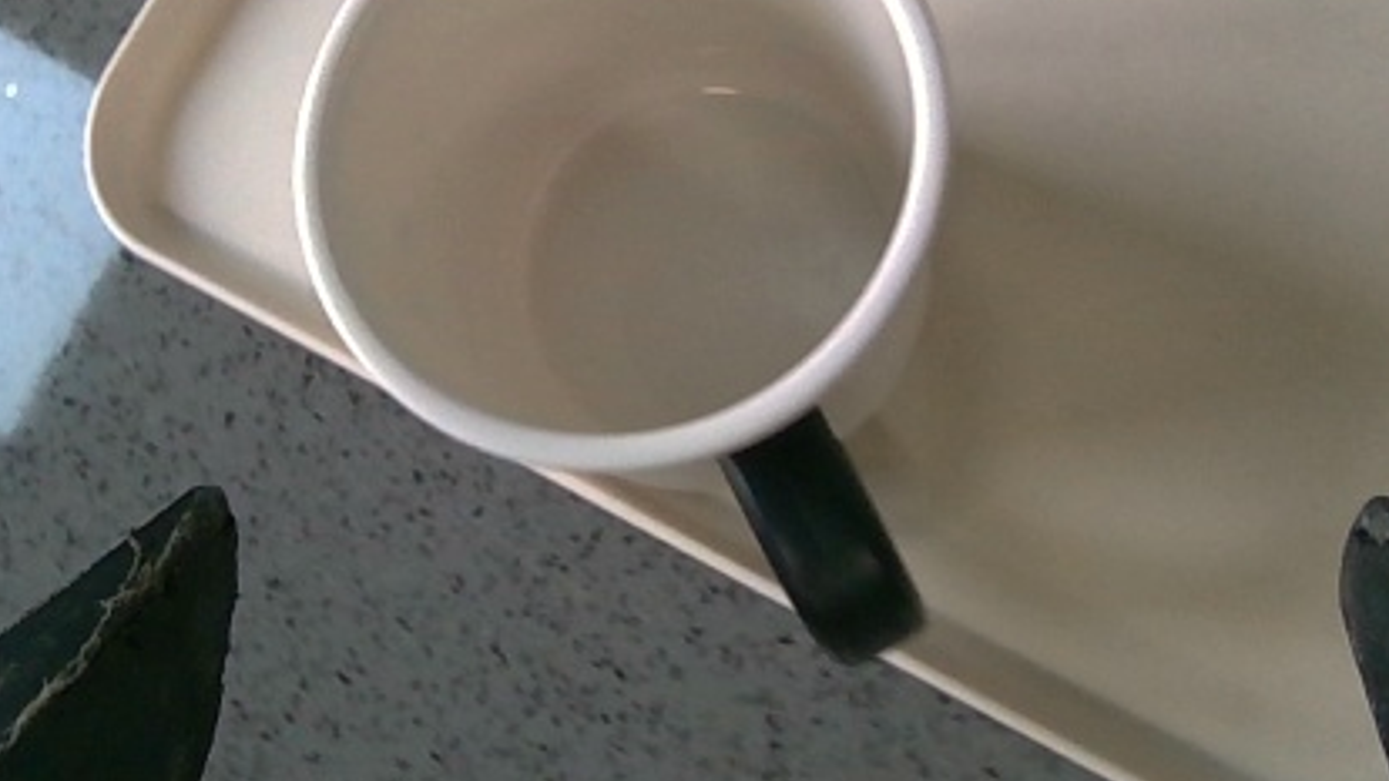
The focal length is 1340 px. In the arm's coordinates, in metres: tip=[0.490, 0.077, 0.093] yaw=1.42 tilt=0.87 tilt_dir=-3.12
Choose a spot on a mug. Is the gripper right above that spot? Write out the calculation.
Mug: at (625, 149)
Going straight down, the gripper lands at: (863, 609)
Error right in the picture: about -0.051 m
Error up in the picture: about 0.096 m
Picture right, in the arm's axes = (cos(yaw), sin(yaw)) = (cos(1.42), sin(1.42)) = (0.150, 0.989)
Picture up, in the arm's axes = (-sin(yaw), cos(yaw)) = (-0.989, 0.150)
Move = error right * picture right + error up * picture up = -0.051 * (0.150, 0.989) + 0.096 * (-0.989, 0.150) = (-0.103, -0.036) m
New position = tip + move = (0.490, 0.077) + (-0.103, -0.036) = (0.387, 0.041) m
Distance to move = sqrt((-0.103)^2 + (-0.036)^2) = 0.109 m
Lined up (within 0.02 m)? 0.109 >= 0.02, so no
